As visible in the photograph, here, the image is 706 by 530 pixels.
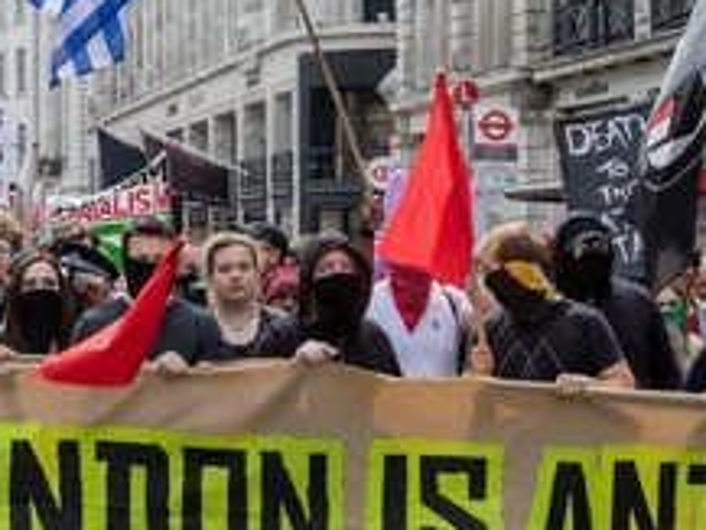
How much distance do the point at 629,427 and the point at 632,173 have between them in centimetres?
759

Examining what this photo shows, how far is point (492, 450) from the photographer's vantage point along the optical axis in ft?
31.7

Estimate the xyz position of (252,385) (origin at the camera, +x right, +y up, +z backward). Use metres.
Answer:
(-0.33, -0.40, -9.61)

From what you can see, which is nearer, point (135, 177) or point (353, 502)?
point (353, 502)

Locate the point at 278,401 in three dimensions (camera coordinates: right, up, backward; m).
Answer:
(-0.25, -0.45, -9.62)

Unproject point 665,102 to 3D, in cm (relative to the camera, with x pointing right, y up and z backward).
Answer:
(151, 79, -1398)

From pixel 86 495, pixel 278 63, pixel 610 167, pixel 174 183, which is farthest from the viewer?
pixel 278 63

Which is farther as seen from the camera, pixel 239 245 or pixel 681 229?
pixel 681 229

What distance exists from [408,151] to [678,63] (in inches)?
1449

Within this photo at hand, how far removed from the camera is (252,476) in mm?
9604

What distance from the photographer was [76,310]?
449 inches

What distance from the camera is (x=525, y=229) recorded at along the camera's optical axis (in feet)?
32.8

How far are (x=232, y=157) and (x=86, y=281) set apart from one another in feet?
202

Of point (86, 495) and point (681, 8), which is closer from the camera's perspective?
point (86, 495)

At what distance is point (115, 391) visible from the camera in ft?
31.5

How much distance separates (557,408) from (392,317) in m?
1.33

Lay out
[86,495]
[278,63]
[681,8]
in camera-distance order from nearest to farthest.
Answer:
[86,495], [681,8], [278,63]

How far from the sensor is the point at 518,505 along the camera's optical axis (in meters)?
9.65

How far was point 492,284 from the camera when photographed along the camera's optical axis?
997 centimetres

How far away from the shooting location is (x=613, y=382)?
9.91 m

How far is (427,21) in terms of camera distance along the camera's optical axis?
52683mm

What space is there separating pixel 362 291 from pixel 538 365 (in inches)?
26.2

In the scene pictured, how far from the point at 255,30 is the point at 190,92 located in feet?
30.8
